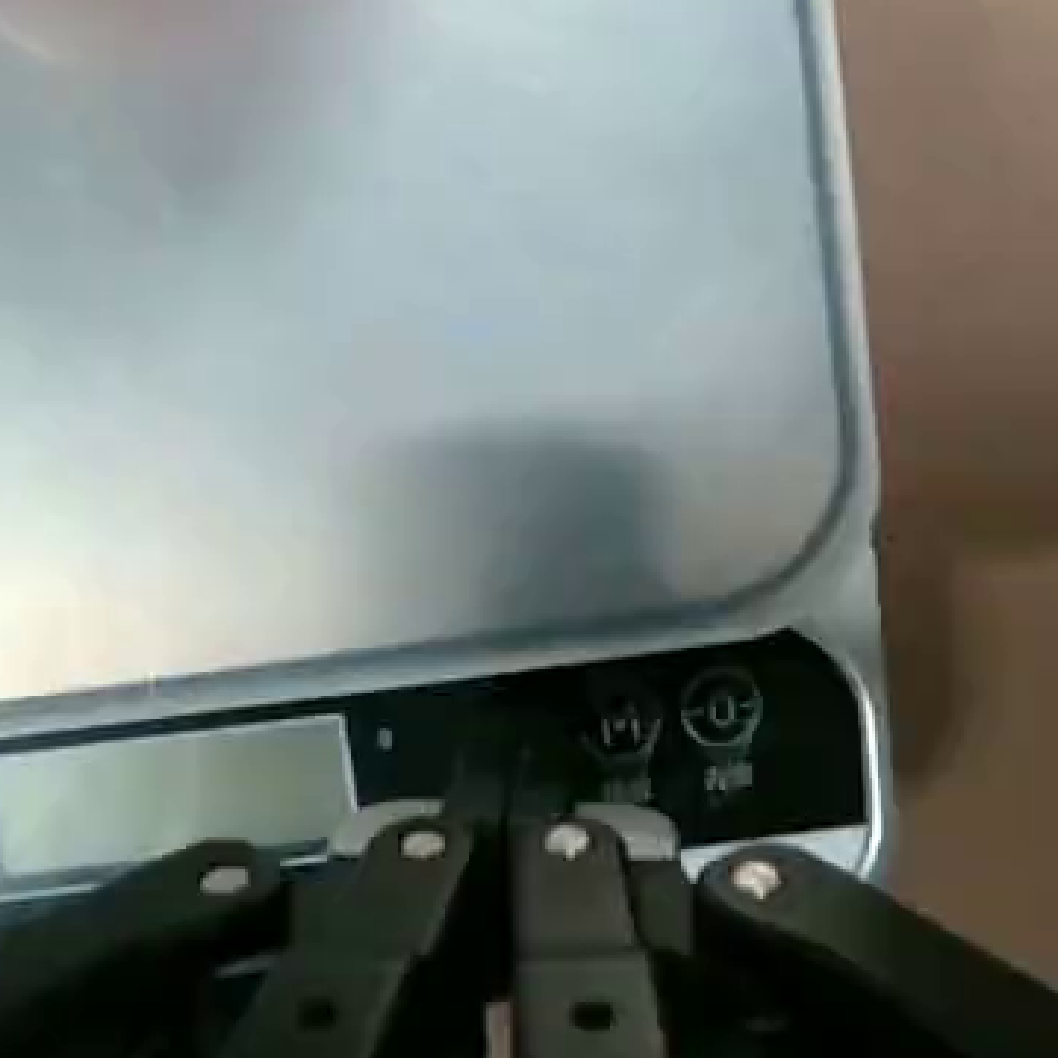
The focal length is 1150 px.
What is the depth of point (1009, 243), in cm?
18.0
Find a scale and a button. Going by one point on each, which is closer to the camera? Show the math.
Scale: at (254, 328), depth ≈ 13.9 cm
Button: at (720, 705), depth ≈ 16.2 cm
Compare the depths: 13.9 < 16.2
Answer: scale
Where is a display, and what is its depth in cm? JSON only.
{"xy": [51, 820], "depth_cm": 15.8}
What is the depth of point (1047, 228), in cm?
18.1
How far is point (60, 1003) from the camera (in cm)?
8.8
